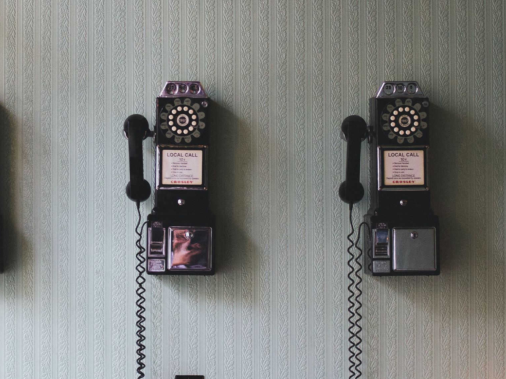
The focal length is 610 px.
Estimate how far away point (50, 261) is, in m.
1.53
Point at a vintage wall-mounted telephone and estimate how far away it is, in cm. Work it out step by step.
Position in the image: (176, 182)
Endpoints: (172, 81), (180, 274)
Size in the image = √((180 - 172)² + (274 - 81)²) = 193 px
Physical size ≈ 46.2 cm
Depth = focal length × physical size / size in the image = 610 × 46.2 / 193 = 146.0 cm
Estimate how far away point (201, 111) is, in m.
1.46
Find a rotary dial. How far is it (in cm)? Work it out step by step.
Position in the image: (404, 120)
Endpoints: (385, 111), (423, 133)
Size in the image = √((423 - 385)² + (133 - 111)²) = 44 px
Physical size ≈ 10.5 cm
Depth = focal length × physical size / size in the image = 610 × 10.5 / 44 = 145.6 cm
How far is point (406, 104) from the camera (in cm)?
145.3
